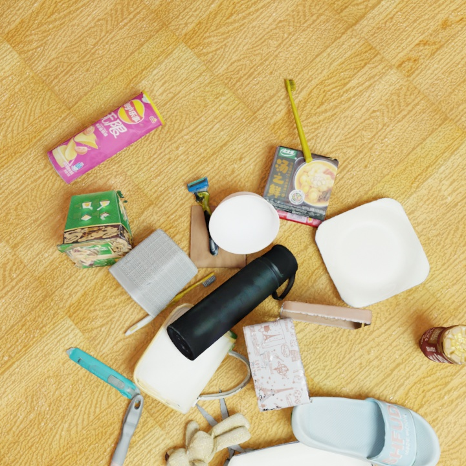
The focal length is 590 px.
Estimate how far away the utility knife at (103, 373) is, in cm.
103.5
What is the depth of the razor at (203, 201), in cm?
105.1
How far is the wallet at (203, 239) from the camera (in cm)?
106.0
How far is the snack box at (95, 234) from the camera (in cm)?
103.9
